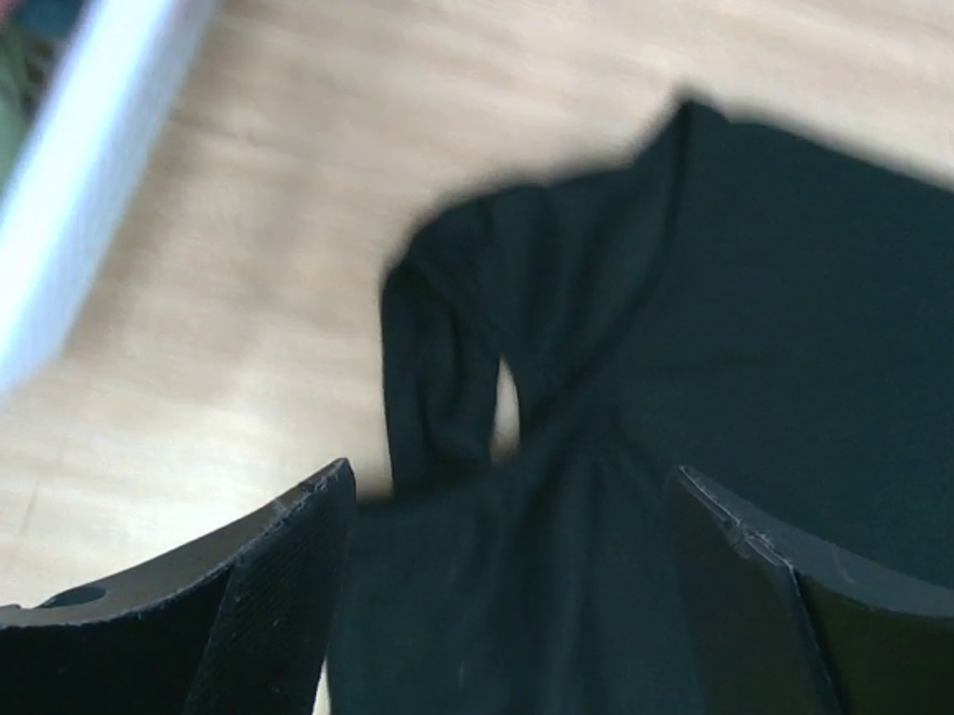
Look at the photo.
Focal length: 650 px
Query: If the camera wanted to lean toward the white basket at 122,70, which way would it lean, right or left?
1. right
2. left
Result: 2. left
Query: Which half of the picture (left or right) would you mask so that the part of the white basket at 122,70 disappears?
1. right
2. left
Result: 2. left
